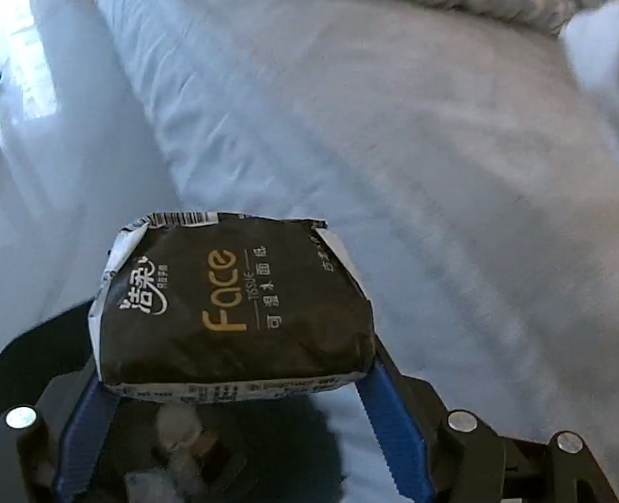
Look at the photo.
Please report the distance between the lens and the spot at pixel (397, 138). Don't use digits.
Eight inches.
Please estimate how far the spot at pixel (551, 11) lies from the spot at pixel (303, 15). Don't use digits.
Thirteen inches.
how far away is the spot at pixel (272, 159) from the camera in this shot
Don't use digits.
Ten inches.
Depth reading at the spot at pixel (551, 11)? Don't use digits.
Thirteen inches.
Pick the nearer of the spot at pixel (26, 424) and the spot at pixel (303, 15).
The spot at pixel (26, 424).
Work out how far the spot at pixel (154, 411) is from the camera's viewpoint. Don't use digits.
Nineteen inches.
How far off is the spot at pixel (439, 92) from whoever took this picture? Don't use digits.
Eight inches.
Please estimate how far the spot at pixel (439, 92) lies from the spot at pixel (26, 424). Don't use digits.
Nine inches.
